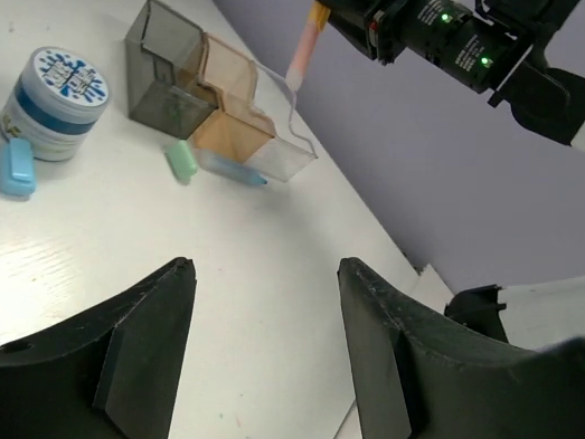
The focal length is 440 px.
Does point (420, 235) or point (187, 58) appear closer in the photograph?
point (187, 58)

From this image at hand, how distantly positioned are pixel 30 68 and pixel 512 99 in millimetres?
398

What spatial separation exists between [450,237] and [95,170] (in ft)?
2.03

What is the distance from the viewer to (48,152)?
348 mm

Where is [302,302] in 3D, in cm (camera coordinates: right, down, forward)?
(1.1, 9.4, 49.8)

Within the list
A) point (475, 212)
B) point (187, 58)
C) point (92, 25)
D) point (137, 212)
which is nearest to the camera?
point (137, 212)

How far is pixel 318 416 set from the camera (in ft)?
1.36

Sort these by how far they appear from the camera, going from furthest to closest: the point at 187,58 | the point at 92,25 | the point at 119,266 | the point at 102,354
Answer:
the point at 187,58 > the point at 92,25 > the point at 119,266 > the point at 102,354

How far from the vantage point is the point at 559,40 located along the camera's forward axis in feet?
2.07

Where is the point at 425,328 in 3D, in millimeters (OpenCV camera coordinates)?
(26, 21, 85)

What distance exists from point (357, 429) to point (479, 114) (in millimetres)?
529

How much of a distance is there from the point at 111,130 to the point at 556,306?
1.573 feet

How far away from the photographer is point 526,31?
1.268ft

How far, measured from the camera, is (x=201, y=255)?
42.8 centimetres

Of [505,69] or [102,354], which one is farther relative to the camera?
[505,69]

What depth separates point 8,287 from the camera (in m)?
0.28

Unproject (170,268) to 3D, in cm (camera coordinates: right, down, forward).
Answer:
(-3.6, 1.4, 12.8)

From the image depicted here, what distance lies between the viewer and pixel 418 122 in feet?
2.50

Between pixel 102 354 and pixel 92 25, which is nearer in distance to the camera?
pixel 102 354

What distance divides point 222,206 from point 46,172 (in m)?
0.19

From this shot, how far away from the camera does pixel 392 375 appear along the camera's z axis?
0.262 ft

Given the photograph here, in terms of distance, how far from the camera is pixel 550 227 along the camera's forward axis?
0.71m

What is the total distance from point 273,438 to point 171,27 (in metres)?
0.47
